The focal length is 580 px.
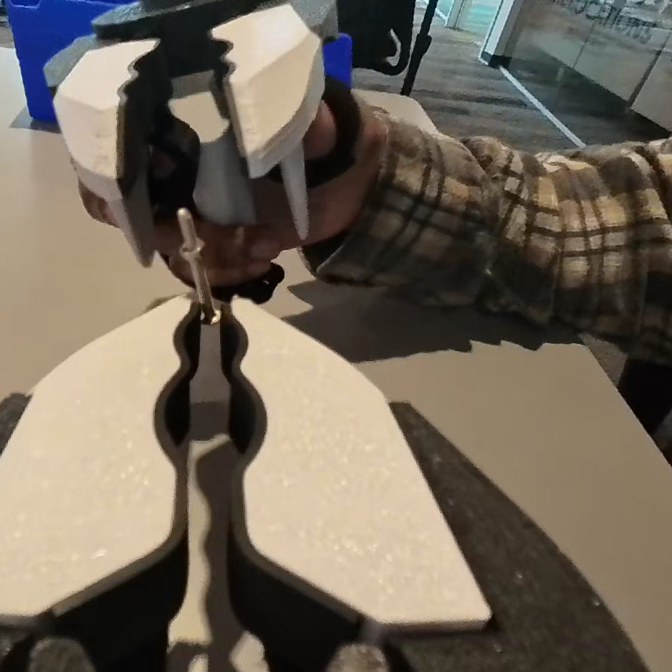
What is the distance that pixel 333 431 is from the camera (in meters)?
0.091

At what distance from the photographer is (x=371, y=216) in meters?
0.305

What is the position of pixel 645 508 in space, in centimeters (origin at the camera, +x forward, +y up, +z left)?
(29.4, -7.8, -13.3)

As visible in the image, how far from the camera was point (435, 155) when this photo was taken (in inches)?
12.56

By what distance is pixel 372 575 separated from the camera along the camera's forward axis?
0.070 metres

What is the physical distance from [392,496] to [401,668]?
23 millimetres

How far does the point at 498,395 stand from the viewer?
33.2 centimetres

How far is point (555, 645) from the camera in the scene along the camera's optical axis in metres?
0.067

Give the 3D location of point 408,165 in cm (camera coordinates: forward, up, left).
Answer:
(30.7, 8.6, -3.2)

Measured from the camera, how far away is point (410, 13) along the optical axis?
207.3 cm

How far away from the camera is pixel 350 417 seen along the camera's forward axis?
0.094m

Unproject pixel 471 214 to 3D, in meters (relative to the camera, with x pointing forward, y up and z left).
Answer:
(0.331, 0.065, -0.067)

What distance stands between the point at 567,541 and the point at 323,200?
18.2 cm

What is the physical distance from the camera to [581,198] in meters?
0.380
